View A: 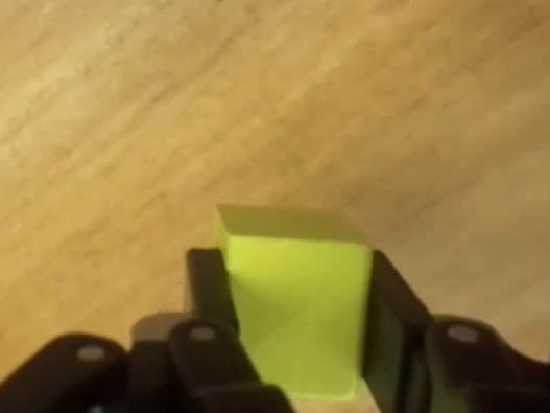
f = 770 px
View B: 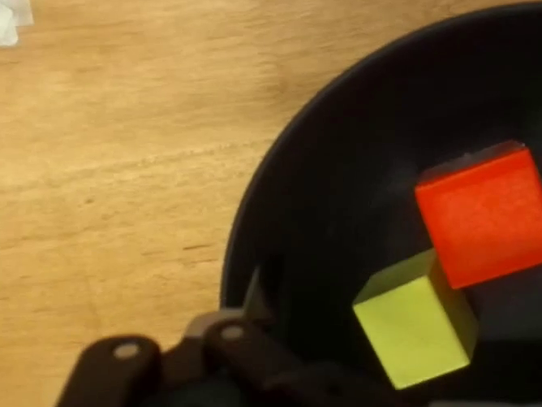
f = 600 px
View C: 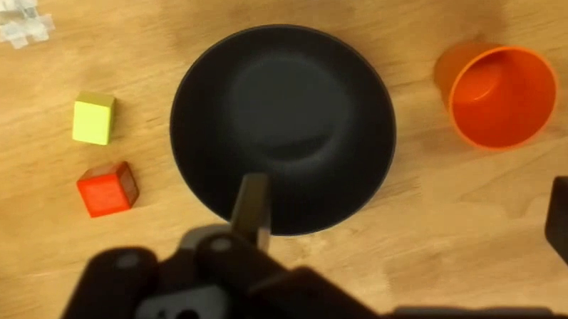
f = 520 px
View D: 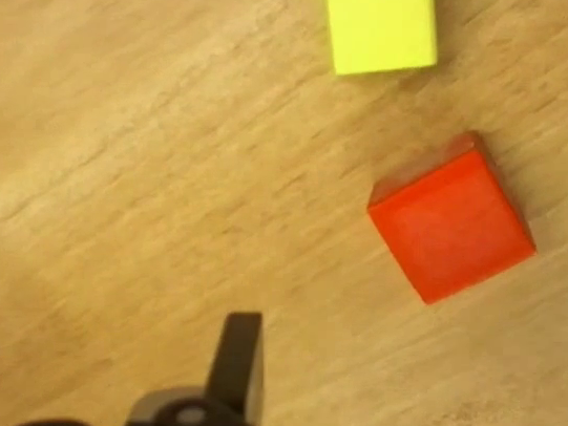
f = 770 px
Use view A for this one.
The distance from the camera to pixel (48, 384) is 107 millimetres.
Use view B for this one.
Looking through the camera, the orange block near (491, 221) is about 180 millimetres away.
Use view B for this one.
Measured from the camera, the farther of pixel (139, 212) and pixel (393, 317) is pixel (139, 212).
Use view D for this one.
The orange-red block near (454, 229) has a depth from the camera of 219 millimetres.
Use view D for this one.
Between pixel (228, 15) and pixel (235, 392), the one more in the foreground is pixel (235, 392).
